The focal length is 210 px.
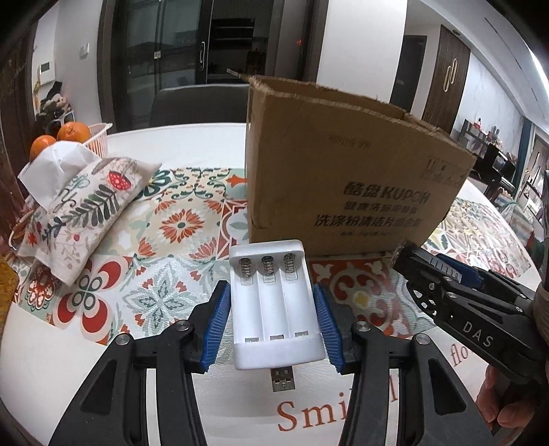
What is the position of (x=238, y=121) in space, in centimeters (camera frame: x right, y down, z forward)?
(-10.3, -34.2, 57.9)

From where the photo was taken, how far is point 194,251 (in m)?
0.202

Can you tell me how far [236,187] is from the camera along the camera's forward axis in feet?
0.958

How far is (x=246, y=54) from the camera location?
229.6cm

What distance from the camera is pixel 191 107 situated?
0.544 meters

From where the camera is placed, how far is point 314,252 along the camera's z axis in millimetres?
206

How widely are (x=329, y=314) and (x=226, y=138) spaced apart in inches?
18.01

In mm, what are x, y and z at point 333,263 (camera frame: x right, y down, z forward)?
(63, 32, 210)

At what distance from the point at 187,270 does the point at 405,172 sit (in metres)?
0.212

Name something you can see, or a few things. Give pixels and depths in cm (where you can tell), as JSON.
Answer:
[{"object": "floral tissue pouch", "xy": [79, 209]}, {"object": "open cardboard box", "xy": [347, 178], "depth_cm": 14.4}, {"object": "dark chair", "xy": [199, 106], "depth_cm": 54.8}, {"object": "round white table", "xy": [51, 360]}, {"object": "white three-slot battery charger", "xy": [275, 305], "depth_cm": 11.2}, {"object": "patterned mat", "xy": [172, 247], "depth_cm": 20.2}]

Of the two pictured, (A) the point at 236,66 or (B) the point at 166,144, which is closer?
(B) the point at 166,144

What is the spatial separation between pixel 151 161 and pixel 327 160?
0.352 meters

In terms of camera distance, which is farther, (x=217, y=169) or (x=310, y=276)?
(x=217, y=169)

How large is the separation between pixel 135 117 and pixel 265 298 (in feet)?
5.796

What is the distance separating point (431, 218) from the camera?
18.9cm

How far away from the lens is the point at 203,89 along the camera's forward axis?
0.531 metres

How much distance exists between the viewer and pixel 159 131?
1.565 ft

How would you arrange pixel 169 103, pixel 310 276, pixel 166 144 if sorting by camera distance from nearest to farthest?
pixel 310 276 < pixel 166 144 < pixel 169 103
